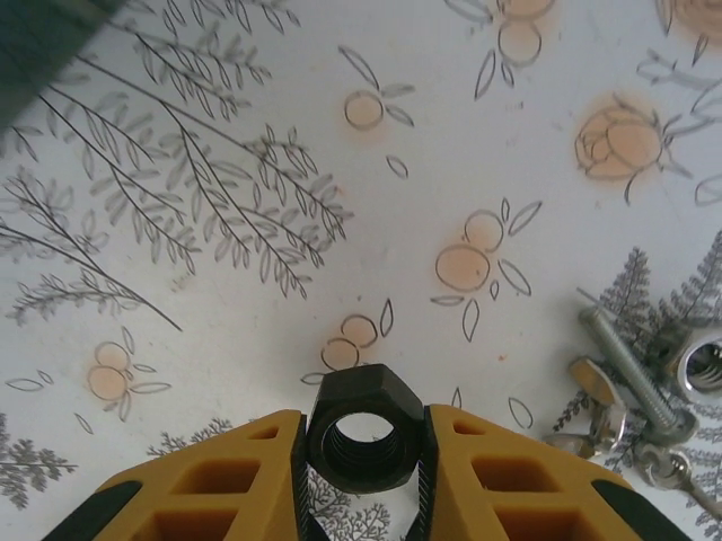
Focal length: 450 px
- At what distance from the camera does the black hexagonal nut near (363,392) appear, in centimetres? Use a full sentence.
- In camera coordinates, the black hexagonal nut near (363,392) has a depth of 8.7 centimetres.
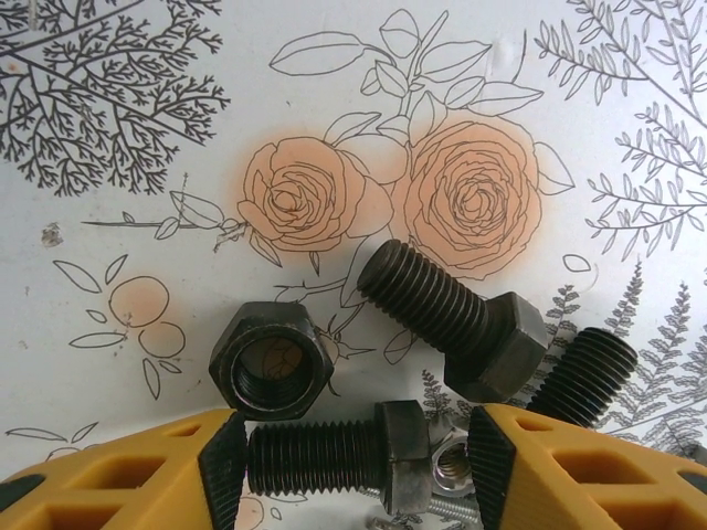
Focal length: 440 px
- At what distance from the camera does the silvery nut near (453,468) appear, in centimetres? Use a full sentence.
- In camera coordinates, the silvery nut near (453,468) has a depth of 11.7 centimetres.
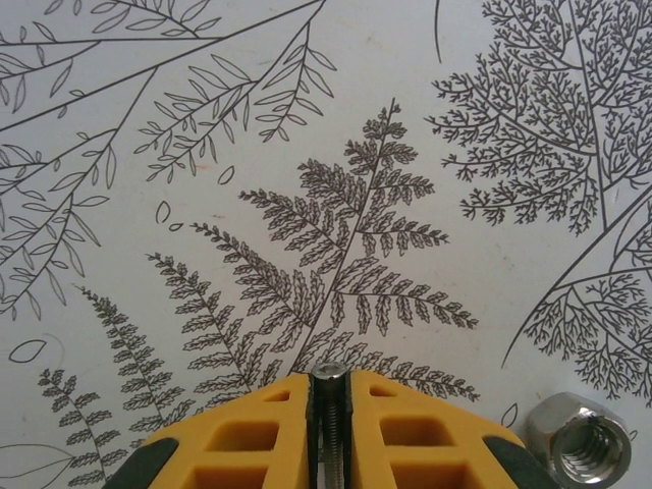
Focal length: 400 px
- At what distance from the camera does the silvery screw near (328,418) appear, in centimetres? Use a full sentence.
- In camera coordinates, the silvery screw near (328,418) has a depth of 8.8 centimetres.
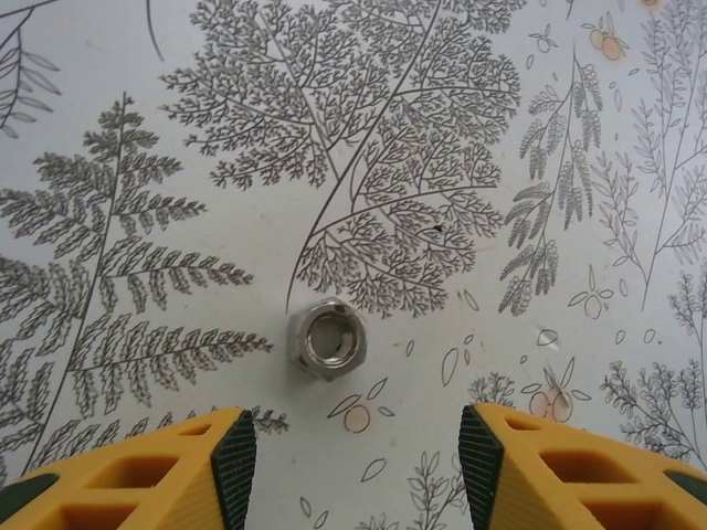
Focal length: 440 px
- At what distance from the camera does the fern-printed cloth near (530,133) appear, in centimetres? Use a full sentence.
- In camera coordinates, the fern-printed cloth near (530,133) has a depth of 15.2 centimetres.
